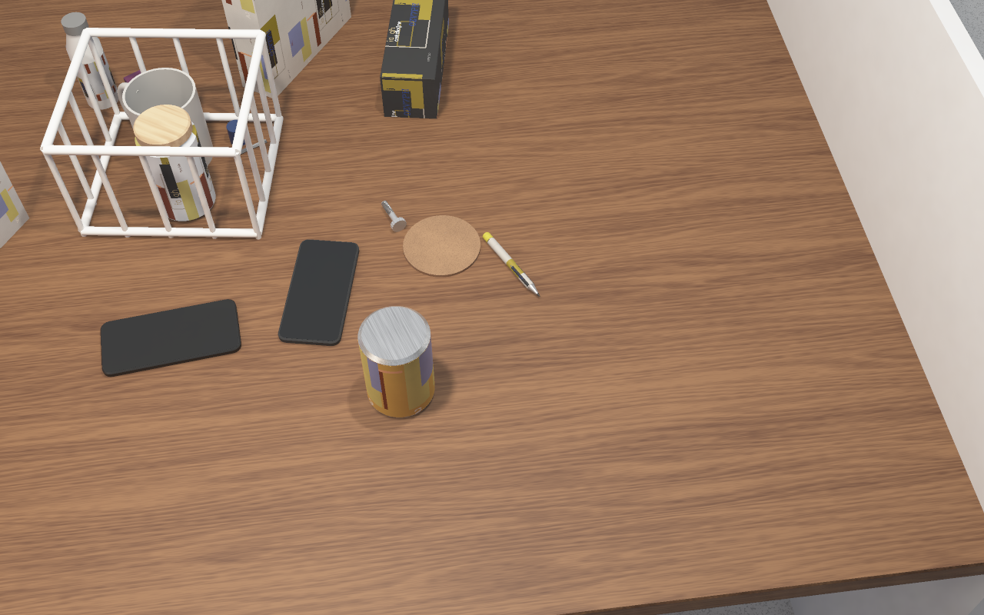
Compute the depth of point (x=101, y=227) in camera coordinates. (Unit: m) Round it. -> 1.3 meters
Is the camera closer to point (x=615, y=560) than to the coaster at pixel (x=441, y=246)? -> yes
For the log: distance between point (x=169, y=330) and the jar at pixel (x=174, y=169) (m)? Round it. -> 0.2 meters
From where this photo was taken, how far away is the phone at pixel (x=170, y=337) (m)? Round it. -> 1.2 meters
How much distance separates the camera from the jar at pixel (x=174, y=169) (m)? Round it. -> 1.3 meters
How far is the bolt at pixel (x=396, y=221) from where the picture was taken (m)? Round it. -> 1.3 meters
